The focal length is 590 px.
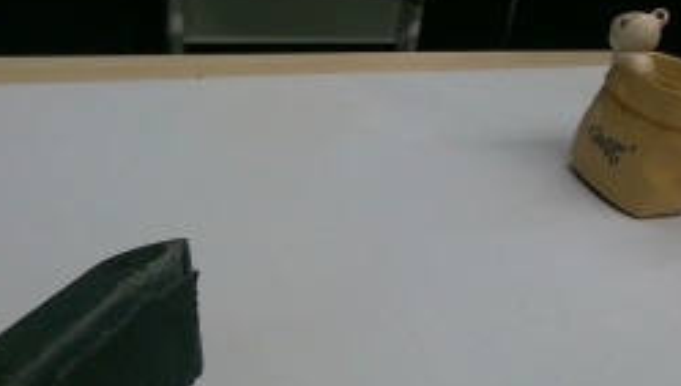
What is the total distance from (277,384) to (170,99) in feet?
0.747

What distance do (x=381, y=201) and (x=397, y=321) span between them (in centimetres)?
8.9

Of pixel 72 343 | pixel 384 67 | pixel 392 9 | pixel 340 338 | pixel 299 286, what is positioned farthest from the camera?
pixel 392 9

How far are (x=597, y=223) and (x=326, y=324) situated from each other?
0.175m

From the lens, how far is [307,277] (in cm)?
24.7

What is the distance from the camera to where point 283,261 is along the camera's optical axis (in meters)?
0.255

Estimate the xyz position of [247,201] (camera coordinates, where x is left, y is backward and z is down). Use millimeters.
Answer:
(43, -292, 4)

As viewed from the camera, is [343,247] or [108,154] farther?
[108,154]

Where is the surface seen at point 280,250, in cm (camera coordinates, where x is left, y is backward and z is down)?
(2.5, -26.1, 2.5)

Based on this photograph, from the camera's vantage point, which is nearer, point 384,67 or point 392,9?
point 384,67

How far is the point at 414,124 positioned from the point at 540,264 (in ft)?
0.497

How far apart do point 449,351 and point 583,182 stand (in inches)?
7.42

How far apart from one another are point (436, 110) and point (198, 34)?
1459mm

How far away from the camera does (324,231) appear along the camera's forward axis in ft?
0.908

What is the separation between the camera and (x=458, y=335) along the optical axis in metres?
0.226

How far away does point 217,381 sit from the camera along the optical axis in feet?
0.648

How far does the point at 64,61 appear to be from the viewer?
0.406m

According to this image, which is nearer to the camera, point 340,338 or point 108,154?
point 340,338

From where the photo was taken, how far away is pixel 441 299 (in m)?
0.243

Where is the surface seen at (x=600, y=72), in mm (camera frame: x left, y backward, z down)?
(-260, -566, -121)

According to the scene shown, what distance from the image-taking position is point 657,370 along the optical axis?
0.718ft

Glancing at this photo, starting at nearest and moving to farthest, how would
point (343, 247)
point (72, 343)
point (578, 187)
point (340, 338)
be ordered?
point (72, 343) → point (340, 338) → point (343, 247) → point (578, 187)

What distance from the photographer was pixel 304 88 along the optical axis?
16.51 inches
